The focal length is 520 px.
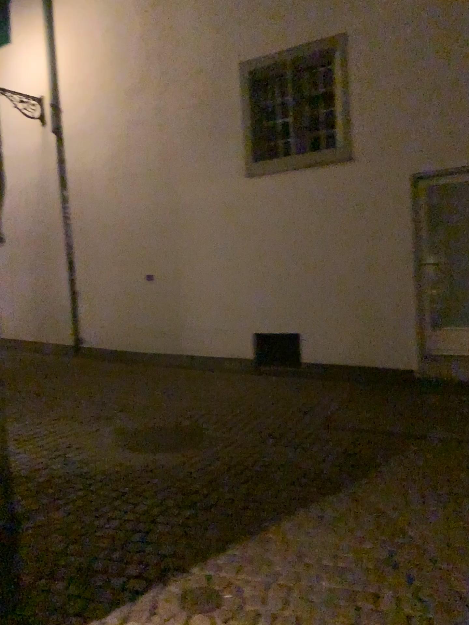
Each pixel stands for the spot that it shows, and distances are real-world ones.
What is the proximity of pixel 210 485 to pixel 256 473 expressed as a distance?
0.36 m

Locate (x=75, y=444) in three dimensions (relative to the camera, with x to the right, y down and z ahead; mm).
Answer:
(-1268, 1115, 4180)

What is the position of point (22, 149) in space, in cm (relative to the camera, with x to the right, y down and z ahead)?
(-110, -82, 271)

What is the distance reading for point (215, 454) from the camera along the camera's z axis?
13.2 feet

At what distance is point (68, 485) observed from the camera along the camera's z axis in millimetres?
3434

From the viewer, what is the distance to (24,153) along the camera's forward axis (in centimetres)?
273

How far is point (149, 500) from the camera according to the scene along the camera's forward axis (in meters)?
3.22

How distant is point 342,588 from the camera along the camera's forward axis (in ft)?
7.64

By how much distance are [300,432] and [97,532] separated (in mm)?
2050

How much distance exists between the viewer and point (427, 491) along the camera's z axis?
3256 mm

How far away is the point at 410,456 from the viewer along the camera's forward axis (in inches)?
148

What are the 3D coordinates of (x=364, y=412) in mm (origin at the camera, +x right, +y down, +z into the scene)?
(1181, 968, 4703)

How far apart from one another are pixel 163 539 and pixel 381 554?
1.12m

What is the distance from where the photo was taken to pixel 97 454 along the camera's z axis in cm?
399

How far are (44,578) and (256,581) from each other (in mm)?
998

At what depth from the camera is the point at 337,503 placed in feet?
10.3
